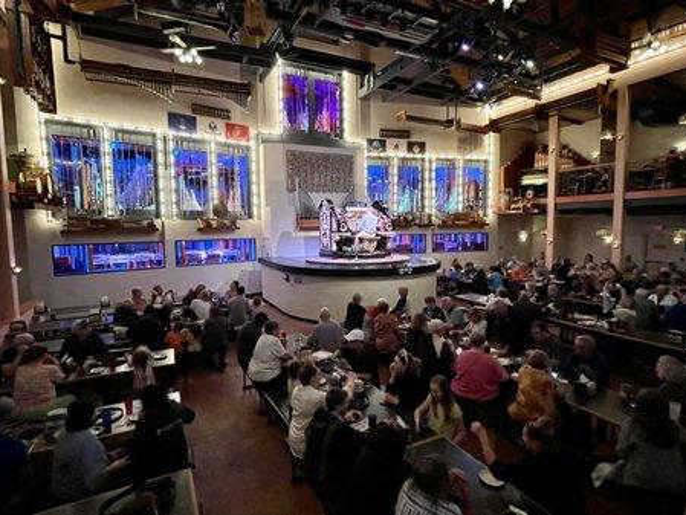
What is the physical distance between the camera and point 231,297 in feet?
28.9

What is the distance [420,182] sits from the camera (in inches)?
617

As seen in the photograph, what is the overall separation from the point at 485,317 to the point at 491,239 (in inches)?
383

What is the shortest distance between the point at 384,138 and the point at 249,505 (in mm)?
13172

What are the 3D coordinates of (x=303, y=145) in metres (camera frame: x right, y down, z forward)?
(-1.27, -3.60, 12.73)

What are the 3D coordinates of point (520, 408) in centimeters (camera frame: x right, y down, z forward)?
(172, 147, 381)

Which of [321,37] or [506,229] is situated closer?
[321,37]

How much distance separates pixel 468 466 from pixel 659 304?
21.6 feet

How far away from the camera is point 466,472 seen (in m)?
2.84

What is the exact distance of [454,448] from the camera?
3157 millimetres

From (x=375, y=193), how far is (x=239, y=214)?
17.7ft

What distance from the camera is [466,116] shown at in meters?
15.8

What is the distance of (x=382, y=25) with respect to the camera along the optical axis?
9.06 m

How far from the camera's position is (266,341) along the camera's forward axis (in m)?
4.97

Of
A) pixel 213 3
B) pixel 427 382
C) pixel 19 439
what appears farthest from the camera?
pixel 213 3

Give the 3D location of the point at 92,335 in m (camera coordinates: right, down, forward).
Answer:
(-3.41, 1.06, 5.42)

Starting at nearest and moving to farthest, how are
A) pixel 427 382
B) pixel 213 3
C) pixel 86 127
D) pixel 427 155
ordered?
pixel 427 382 < pixel 213 3 < pixel 86 127 < pixel 427 155

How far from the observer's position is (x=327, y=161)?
13.2 metres

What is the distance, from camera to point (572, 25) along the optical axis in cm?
901

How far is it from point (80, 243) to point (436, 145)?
490 inches

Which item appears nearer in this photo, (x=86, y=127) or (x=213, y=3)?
(x=213, y=3)

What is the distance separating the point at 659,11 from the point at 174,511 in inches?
509

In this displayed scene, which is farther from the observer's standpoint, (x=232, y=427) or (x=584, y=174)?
(x=584, y=174)
